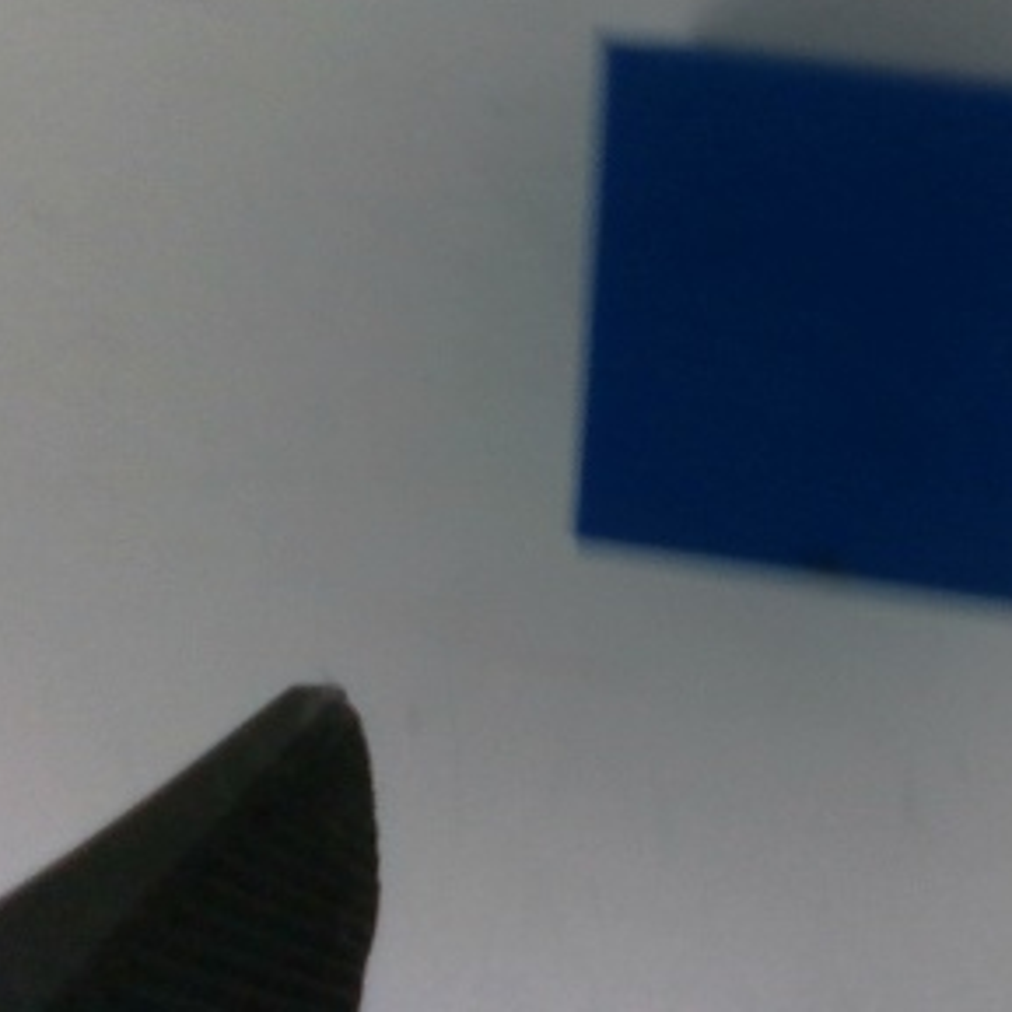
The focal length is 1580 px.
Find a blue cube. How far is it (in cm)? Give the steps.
Location: (845, 316)
Opposite edges: (801, 568), (866, 64)
Span in pixels = √((866 − 801)² + (568 − 64)²) = 508 px
Real span ≈ 5.0 cm
Depth = focal length × real span ÷ span in pixels = 1580 × 5.0 ÷ 508 = 15.6 cm
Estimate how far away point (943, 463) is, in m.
0.16
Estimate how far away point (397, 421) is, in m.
0.22
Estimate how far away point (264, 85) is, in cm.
20.9
